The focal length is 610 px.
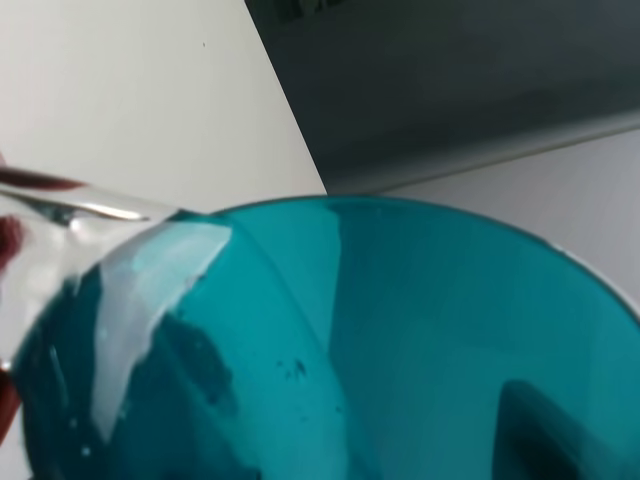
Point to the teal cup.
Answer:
[400, 350]

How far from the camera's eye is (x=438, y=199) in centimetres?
67.3
